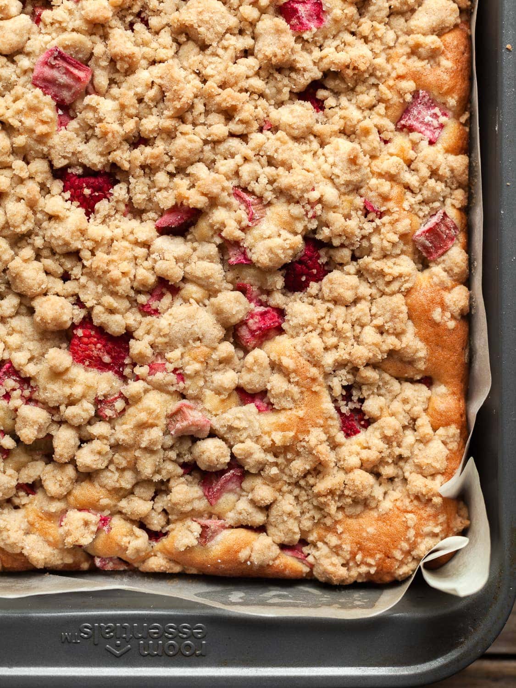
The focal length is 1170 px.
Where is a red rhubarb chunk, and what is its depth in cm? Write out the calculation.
Location: (60, 75)
Edges: (37, 60), (83, 91)
Span in the image = √((83 − 37)² + (91 − 60)²) = 55 px
Actual span ≈ 2.0 cm
Distance from the camera = focal length × actual span / span in the image = 1170 × 2.0 / 55 = 42.5 cm
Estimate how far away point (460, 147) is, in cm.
44.0
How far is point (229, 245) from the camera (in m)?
0.43
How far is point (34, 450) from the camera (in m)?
0.44
